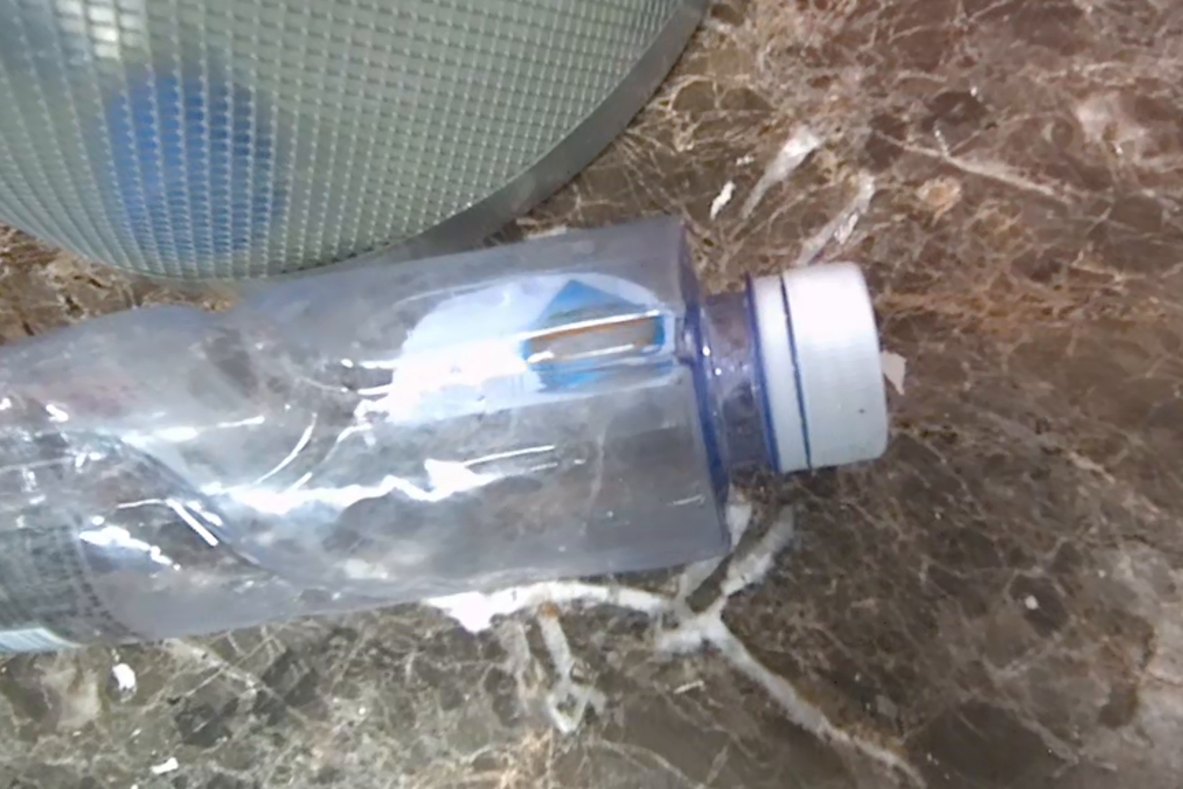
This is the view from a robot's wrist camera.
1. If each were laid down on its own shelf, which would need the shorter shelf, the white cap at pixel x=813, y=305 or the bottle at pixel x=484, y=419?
the white cap
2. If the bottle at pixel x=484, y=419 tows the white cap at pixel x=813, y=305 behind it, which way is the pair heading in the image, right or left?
left
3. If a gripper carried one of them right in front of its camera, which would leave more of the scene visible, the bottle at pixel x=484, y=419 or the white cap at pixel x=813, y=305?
the white cap
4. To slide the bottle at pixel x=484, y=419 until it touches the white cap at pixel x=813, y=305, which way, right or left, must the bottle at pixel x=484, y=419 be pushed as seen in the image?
right
